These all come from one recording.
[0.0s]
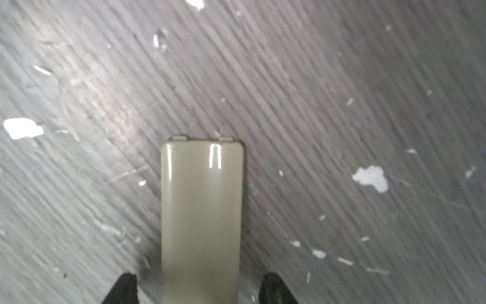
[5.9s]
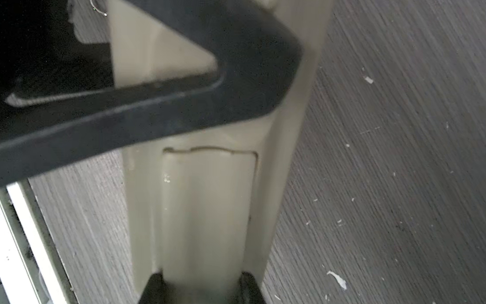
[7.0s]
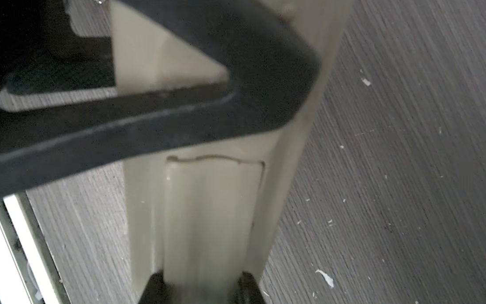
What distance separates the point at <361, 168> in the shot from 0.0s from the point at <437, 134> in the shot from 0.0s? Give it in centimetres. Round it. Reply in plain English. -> Straight-line distance, the point at <361, 168> in the shot from 0.0s to the point at <437, 134> in the shot from 0.0s: 2 cm.
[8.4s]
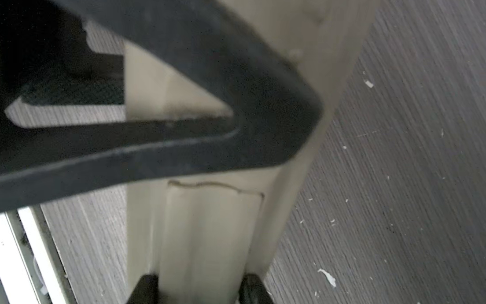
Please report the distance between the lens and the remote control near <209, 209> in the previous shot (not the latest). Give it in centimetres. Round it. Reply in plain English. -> The depth at the remote control near <209, 209> in the previous shot (not the latest) is 8 cm.
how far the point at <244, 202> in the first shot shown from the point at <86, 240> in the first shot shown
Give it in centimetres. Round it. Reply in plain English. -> Going straight from the point at <244, 202> in the first shot shown to the point at <86, 240> in the first shot shown covers 5 cm.
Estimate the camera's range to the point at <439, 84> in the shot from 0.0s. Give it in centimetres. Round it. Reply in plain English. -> The depth of the point at <439, 84> in the shot from 0.0s is 9 cm.
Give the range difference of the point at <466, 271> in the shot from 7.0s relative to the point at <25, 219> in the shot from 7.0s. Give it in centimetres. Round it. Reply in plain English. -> Along the optical axis, the point at <466, 271> in the shot from 7.0s is offset behind the point at <25, 219> in the shot from 7.0s by 4 cm.
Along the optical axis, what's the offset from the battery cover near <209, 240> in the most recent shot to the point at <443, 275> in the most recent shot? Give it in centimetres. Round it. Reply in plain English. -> Along the optical axis, the point at <443, 275> in the most recent shot is offset behind the battery cover near <209, 240> in the most recent shot by 17 cm.
